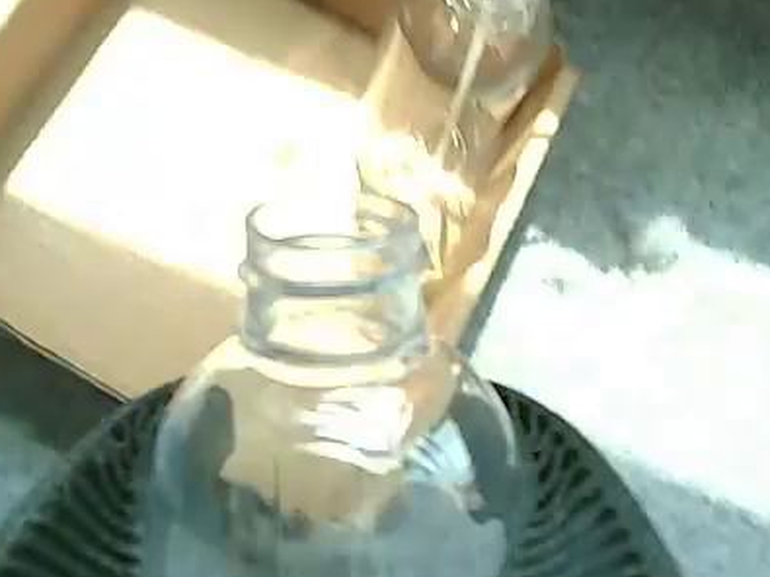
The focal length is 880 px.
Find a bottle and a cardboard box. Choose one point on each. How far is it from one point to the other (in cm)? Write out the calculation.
Bottle: pixel (336, 466), depth ≈ 9.3 cm
Cardboard box: pixel (170, 67), depth ≈ 29.0 cm
Gap across the image ≈ 10.1 cm
Depth gap = 29.0 − 9.3 = 19.7 cm
Total distance = √(gap across the image² + depth gap²) = √(10.1² + 19.7²) = 22.1 cm
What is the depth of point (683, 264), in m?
0.306
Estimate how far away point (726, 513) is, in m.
0.281
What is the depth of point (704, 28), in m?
0.339
